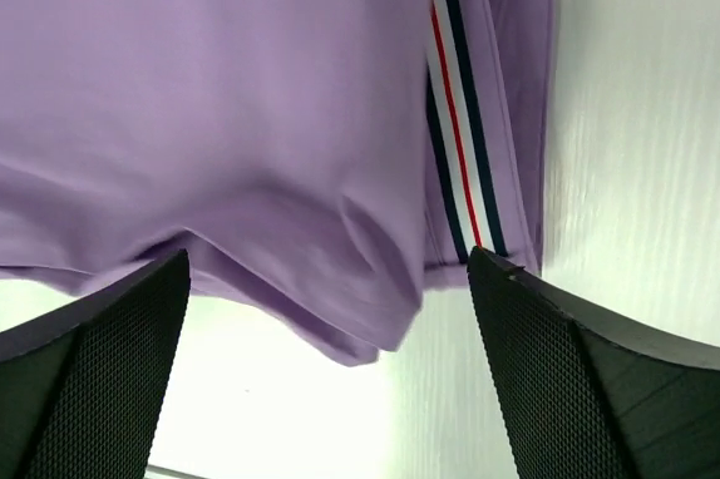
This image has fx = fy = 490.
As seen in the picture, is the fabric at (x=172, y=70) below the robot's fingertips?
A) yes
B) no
B
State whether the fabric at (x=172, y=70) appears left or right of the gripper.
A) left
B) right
A
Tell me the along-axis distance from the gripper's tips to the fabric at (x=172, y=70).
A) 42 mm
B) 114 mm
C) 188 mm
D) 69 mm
B
